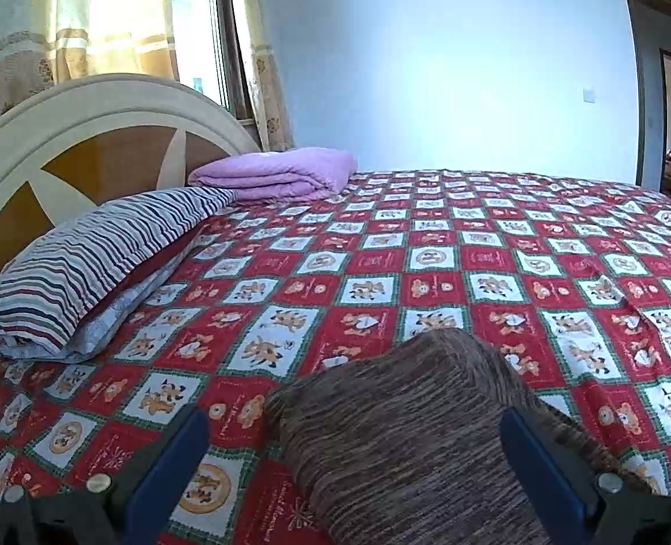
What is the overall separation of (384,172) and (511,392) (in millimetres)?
1316

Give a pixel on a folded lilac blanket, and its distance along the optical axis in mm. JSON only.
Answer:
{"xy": [275, 174], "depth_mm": 1084}

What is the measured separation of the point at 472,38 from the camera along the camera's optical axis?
176.8 centimetres

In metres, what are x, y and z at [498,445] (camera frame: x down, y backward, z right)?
(0.123, -0.212, 0.118)

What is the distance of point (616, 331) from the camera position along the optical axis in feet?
1.143

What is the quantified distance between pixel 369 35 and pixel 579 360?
2.288 m

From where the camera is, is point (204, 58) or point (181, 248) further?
point (204, 58)

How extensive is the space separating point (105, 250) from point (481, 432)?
1.821 feet

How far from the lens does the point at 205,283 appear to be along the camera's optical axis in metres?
0.618

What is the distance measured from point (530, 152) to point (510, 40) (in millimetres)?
783

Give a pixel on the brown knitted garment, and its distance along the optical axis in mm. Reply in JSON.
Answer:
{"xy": [419, 468], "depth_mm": 198}

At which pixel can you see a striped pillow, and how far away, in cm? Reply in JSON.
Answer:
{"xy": [92, 272], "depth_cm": 42.5}

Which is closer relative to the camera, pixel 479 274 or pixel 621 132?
pixel 479 274

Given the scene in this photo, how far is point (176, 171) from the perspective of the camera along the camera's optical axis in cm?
114.6

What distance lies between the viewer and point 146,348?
42.7 centimetres

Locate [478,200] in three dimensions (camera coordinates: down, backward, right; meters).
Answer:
(-0.208, -0.909, 0.393)

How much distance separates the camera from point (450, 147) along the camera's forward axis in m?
2.087

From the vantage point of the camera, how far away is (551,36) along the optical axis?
1.599 m

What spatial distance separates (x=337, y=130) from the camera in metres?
2.207

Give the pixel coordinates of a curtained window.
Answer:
[189, 20]

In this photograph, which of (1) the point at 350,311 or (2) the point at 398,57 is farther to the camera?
(2) the point at 398,57
